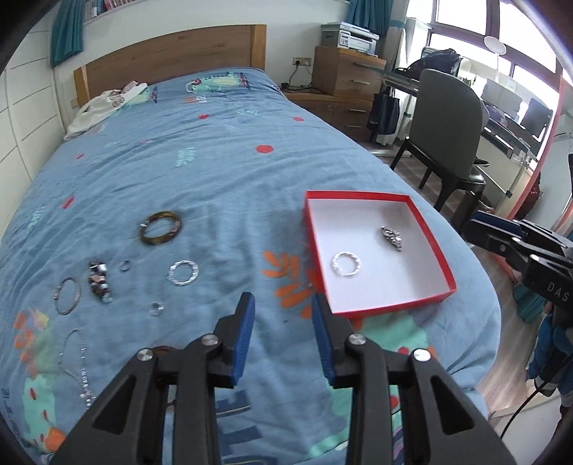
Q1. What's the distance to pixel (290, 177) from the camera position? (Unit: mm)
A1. 436 mm.

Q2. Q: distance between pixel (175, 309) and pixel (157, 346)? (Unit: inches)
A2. 2.2 in.

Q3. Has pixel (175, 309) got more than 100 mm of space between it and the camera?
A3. Yes.

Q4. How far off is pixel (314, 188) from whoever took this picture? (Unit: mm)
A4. 418 mm.

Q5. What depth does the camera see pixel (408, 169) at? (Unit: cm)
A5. 157.0 cm.

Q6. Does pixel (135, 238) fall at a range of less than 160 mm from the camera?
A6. No.

